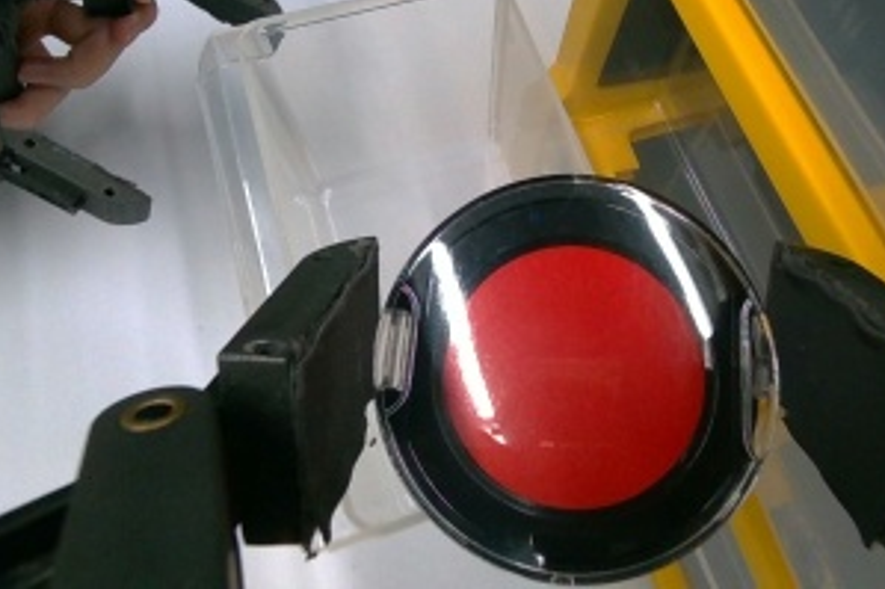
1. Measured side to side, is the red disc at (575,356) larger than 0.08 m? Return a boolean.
false
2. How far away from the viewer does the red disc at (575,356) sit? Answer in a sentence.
From where the picture was taken, the red disc at (575,356) is about 8.4 cm away.
